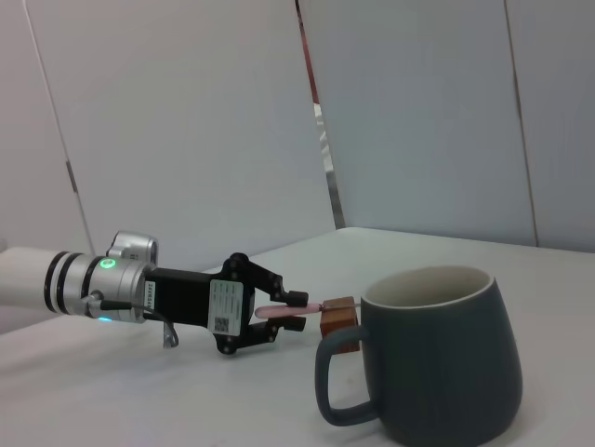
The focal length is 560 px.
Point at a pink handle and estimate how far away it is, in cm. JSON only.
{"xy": [265, 312], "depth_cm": 50.7}
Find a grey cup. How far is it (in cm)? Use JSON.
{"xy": [434, 332], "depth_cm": 30.7}
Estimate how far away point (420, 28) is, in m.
0.742
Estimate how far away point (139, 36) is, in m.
0.830
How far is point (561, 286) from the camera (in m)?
0.543
